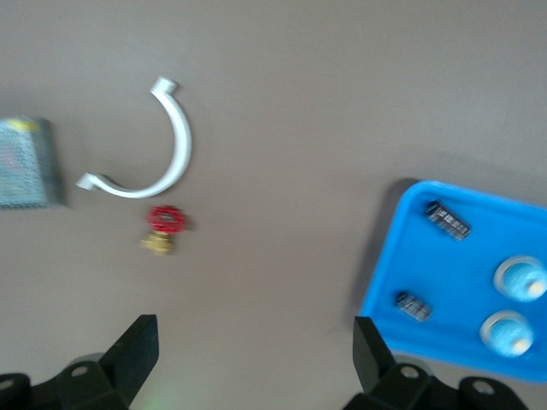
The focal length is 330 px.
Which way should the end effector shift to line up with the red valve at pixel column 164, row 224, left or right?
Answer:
From what I can see, left.
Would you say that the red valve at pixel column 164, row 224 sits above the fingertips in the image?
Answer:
Yes.
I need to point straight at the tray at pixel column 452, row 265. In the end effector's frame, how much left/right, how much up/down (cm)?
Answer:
It's 28.0 cm right and 5.4 cm down in the gripper's frame.
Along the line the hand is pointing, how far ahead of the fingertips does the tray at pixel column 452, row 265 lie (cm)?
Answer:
33.7 cm more.
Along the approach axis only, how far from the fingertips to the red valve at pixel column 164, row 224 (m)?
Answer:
0.307 m more.
